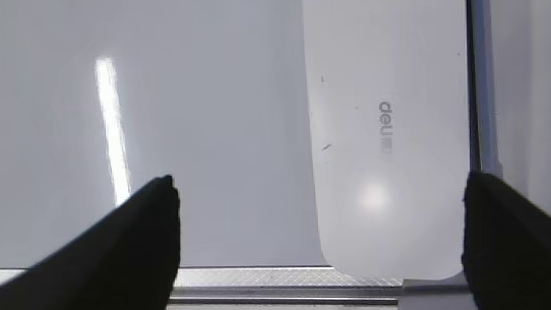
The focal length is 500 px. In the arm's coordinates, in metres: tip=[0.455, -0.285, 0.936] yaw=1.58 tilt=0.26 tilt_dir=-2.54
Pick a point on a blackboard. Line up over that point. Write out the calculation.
Blackboard: at (149, 28)
Spot straight below the gripper: (345, 122)
Gap right in the image: about -0.098 m
Gap up in the image: about 0.034 m
Image right, in the arm's axes = (cos(yaw), sin(yaw)) = (cos(1.58), sin(1.58)) = (-0.009, 1.000)
Image up, in the arm's axes = (-sin(yaw), cos(yaw)) = (-1.000, -0.009)
Move = gap right * image right + gap up * image up = -0.098 * (-0.009, 1.000) + 0.034 * (-1.000, -0.009) = (-0.033, -0.098) m
New position = tip + move = (0.455, -0.285) + (-0.033, -0.098) = (0.422, -0.383) m
Length of the move = sqrt((-0.033)^2 + (-0.098)^2) = 0.103 m
Lined up before moving (within 0.02 m)? 0.103 >= 0.02, so no
